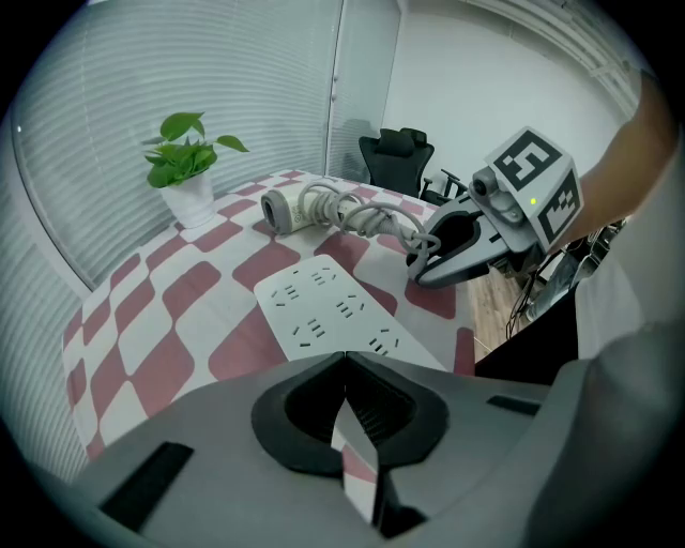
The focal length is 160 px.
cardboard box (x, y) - cardboard box not visible
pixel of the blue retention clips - can't see any blue retention clips
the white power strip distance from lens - 13.6 centimetres
